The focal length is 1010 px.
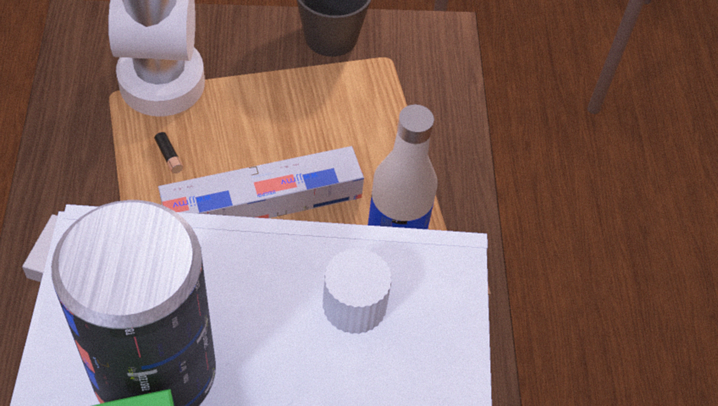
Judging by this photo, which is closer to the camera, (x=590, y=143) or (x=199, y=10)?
(x=199, y=10)

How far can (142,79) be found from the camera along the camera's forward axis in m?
1.125

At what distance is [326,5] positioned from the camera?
122.8 cm

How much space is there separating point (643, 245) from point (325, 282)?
5.123 ft

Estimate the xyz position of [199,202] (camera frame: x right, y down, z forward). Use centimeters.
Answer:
(-16.3, 0.0, 103.4)

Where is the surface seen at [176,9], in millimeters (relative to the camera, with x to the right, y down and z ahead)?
(-190, -201, 1051)

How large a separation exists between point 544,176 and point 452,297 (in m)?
1.533

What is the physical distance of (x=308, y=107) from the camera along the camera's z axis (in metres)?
1.163

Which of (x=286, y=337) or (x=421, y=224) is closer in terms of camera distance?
(x=286, y=337)

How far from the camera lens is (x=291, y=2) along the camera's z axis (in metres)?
2.310

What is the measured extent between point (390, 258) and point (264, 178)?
18.79 inches

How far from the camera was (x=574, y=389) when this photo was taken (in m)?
1.817

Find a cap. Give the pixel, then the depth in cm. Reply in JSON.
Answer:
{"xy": [356, 290], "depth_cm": 54.7}

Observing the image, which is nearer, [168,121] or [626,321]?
[168,121]

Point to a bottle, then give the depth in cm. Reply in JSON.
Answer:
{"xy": [405, 175], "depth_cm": 90.7}

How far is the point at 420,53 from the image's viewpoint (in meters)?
1.223

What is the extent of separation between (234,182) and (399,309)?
503 mm

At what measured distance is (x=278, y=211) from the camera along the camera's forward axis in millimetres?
1068

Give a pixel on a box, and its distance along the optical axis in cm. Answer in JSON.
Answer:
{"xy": [271, 187], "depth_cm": 105.0}

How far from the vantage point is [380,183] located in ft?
3.049

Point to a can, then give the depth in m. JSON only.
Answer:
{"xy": [136, 302], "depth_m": 0.435}
